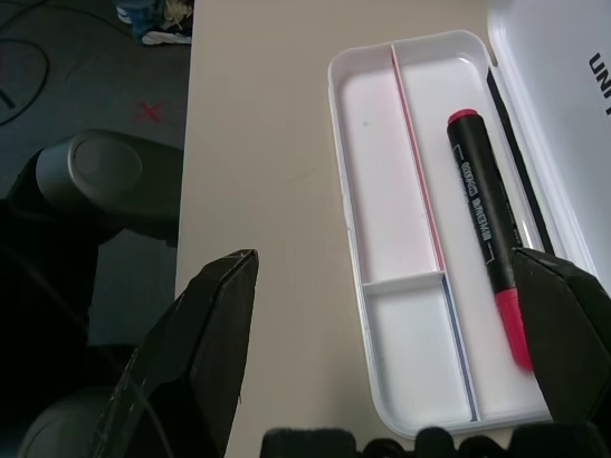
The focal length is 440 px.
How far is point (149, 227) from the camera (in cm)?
42.3
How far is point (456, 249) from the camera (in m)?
0.201
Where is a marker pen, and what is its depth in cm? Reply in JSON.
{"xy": [489, 231], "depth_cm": 19.5}
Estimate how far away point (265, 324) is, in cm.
19.8
